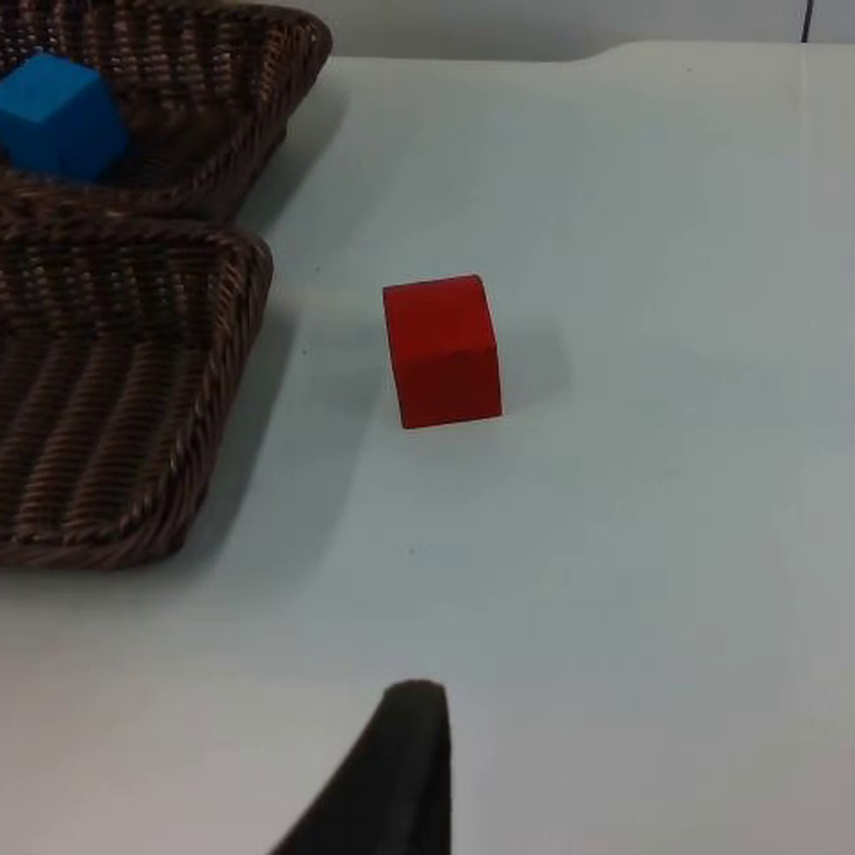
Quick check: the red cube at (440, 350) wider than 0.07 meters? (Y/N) N
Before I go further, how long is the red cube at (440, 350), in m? 0.067 meters
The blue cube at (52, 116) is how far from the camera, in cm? 59.1 centimeters
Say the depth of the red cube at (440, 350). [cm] 47.8 centimeters
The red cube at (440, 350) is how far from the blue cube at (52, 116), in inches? 10.9 inches
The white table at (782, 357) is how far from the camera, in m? 0.533 meters
